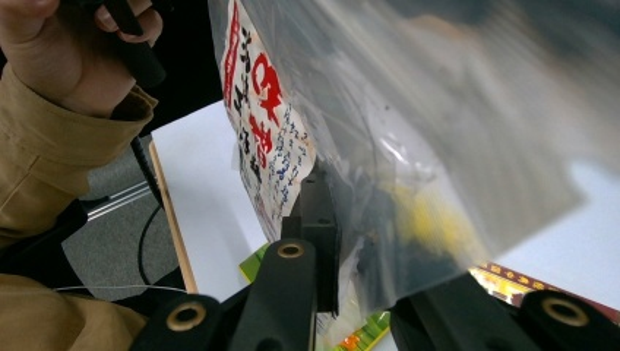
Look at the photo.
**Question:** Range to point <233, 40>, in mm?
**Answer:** roughly 139 mm

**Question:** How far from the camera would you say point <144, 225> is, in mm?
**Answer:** roughly 1234 mm

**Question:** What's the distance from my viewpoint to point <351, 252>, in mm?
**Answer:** roughly 80 mm

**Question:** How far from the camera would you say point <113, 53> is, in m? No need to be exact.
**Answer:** roughly 0.24 m

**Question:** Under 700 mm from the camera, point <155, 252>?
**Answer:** no

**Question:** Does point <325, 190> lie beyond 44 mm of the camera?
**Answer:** yes

